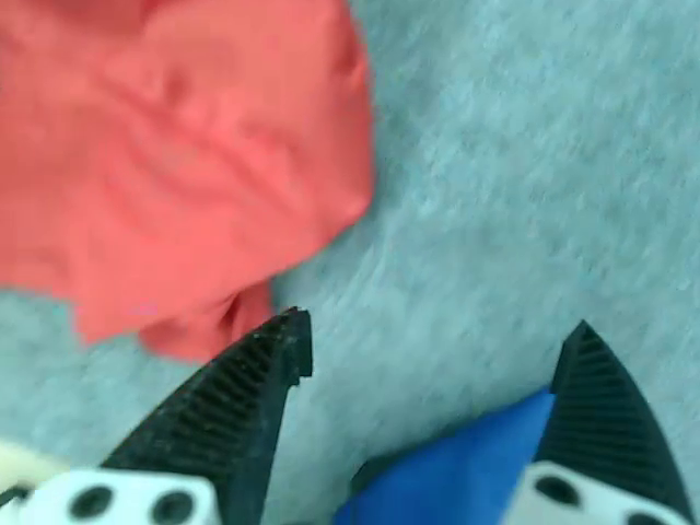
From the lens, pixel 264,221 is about 22 centimeters away.
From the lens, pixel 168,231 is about 22 centimeters away.
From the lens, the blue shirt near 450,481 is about 23 centimeters away.
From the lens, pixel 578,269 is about 25 centimeters away.
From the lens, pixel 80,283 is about 22 centimeters away.
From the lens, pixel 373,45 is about 21 centimeters away.
